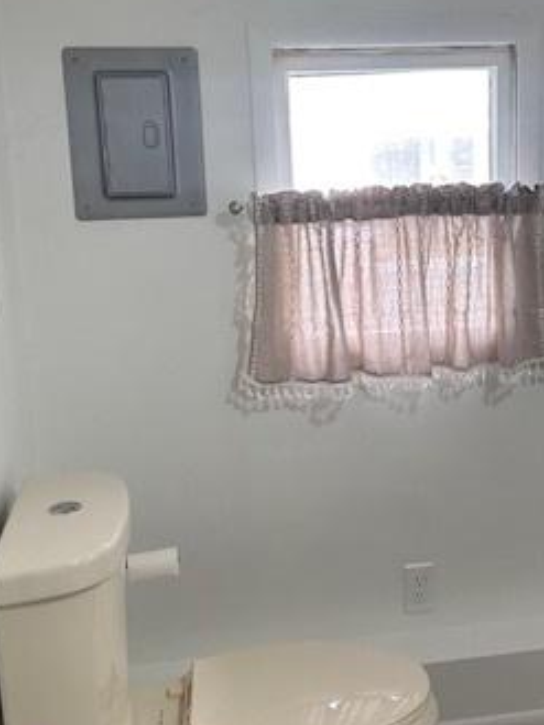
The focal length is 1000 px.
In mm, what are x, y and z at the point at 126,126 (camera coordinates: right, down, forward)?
(-333, -544, 2320)

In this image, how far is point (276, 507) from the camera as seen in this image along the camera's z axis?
2.56 m

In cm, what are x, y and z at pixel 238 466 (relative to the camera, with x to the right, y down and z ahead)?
(-8, 25, 253)

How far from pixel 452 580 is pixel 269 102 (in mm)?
1317

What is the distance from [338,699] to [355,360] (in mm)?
796

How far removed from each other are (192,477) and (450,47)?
4.02 feet

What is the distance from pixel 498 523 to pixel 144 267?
1.13m

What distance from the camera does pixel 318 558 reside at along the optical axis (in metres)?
2.61

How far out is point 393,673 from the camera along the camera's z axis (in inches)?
81.4

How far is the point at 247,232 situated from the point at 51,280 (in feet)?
1.54

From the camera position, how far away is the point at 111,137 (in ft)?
7.63

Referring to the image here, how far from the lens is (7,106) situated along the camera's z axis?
2.29 metres

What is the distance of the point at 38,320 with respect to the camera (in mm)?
2423

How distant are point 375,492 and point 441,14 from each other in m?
1.20

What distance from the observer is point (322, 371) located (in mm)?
2438

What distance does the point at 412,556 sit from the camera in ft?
8.63

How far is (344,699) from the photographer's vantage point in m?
2.00

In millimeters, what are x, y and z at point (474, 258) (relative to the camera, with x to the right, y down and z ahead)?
(493, -251, 2395)
